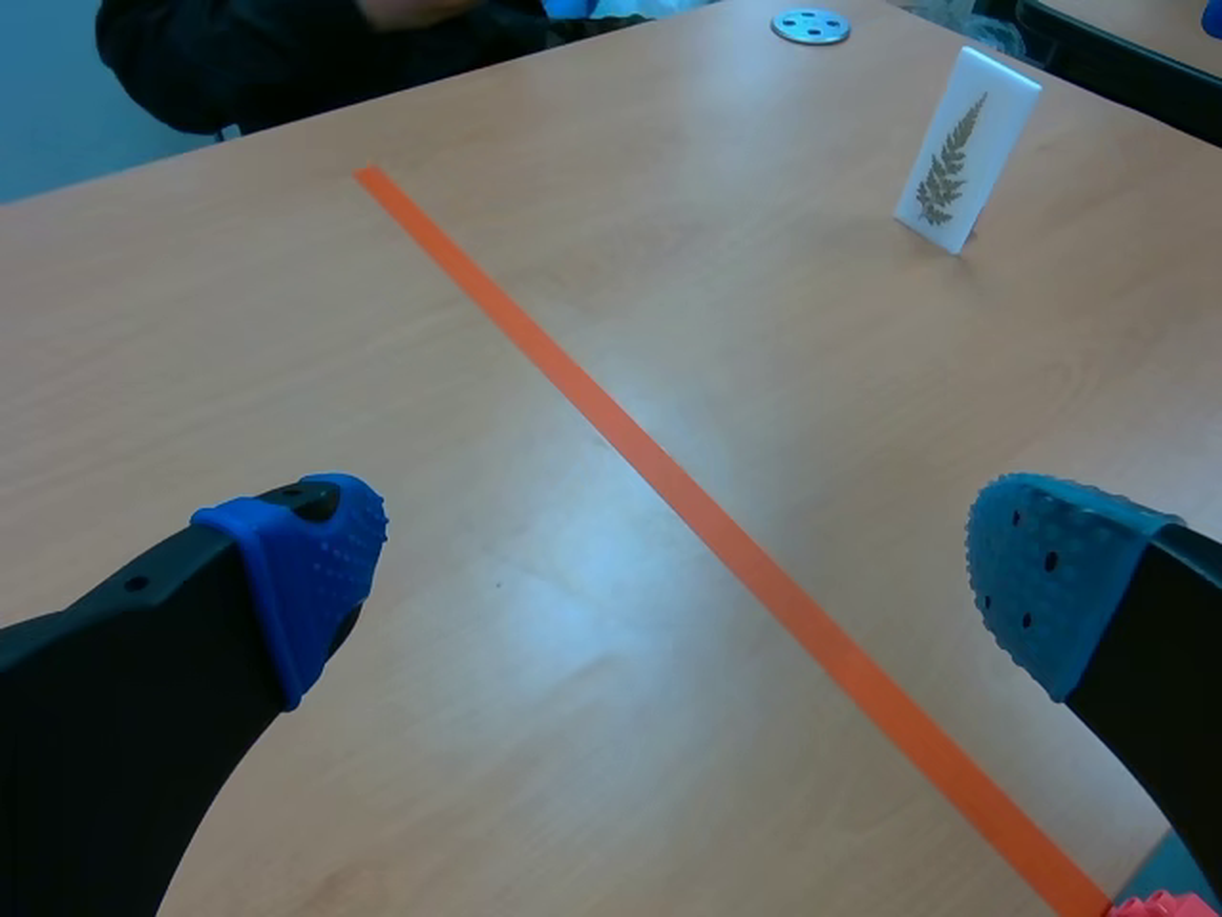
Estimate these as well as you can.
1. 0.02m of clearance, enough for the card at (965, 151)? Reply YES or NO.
NO.
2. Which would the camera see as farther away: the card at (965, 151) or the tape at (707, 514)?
The card.
